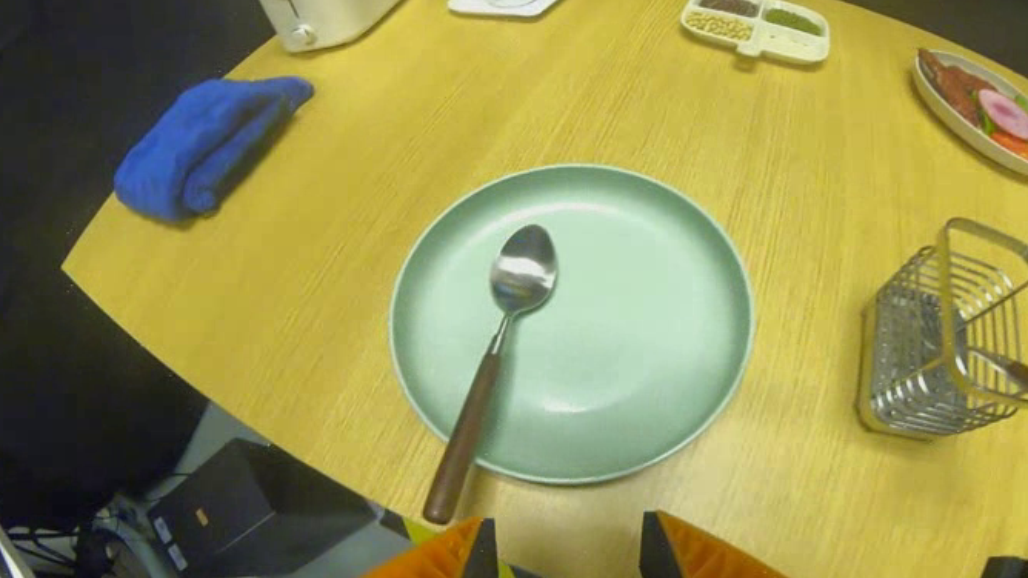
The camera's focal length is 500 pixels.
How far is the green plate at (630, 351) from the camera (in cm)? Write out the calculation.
Real span: about 20.7 cm
Edges: (390, 324), (753, 324)
Span in the image = 753 - 390 = 363 px
Depth = focal length * real span / span in the image = 500 * 20.7 / 363 = 28.5 cm
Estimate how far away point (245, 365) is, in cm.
31.2
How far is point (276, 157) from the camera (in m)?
0.40
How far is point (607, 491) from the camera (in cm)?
25.6
